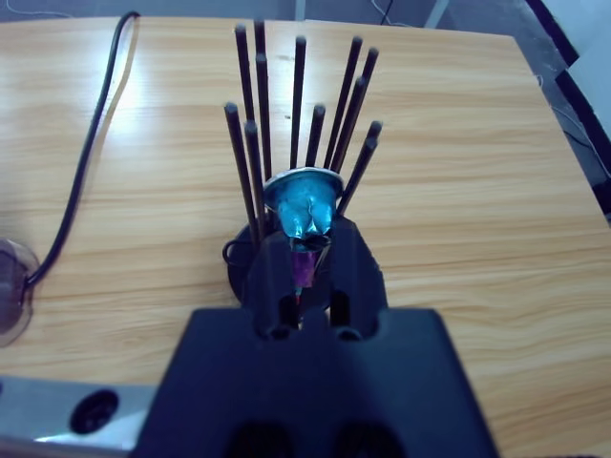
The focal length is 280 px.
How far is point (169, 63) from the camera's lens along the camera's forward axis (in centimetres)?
34.6

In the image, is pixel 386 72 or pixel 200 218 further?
pixel 386 72

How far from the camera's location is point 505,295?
0.292 metres

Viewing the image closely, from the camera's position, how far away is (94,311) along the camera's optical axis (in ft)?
0.786

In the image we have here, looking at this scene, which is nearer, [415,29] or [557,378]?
[557,378]

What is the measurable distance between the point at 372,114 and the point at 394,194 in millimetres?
114

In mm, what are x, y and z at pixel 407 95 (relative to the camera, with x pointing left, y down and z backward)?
(-123, -193, -372)

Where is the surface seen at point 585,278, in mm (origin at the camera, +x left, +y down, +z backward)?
(-303, 40, -309)

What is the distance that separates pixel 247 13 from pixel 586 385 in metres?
2.029

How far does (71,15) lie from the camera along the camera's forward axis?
4.627ft

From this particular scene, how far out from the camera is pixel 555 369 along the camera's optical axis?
270mm

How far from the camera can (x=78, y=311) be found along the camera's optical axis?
9.36 inches

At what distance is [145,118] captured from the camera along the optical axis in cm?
31.3

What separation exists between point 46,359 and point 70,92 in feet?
0.941

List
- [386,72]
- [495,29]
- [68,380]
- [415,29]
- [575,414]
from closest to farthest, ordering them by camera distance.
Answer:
[68,380] < [575,414] < [386,72] < [415,29] < [495,29]

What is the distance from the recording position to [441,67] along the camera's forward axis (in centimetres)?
40.0

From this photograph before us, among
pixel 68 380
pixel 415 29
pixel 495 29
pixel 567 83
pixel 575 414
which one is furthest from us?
pixel 495 29

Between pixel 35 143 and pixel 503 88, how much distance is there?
1.922ft

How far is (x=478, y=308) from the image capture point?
0.283m

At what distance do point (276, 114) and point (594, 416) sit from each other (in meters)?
0.455

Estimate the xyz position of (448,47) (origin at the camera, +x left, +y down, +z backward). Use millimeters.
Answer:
(-201, -291, -418)

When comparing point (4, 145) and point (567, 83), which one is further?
point (567, 83)

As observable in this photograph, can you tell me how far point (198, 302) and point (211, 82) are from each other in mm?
265
